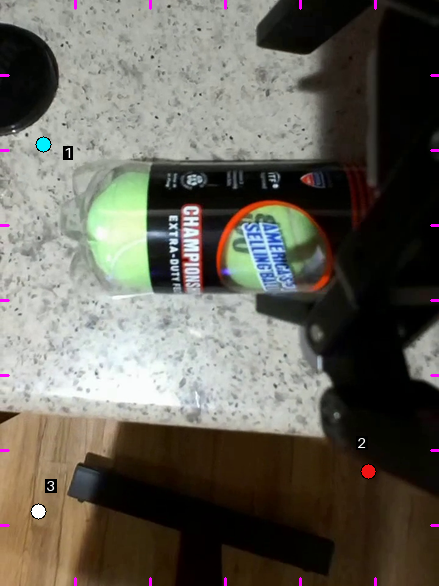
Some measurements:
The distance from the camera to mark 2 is one hundred eleven centimetres.
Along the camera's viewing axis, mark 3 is one hundred twelve centimetres out.
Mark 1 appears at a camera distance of twenty-nine centimetres.
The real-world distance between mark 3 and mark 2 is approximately eighty centimetres.
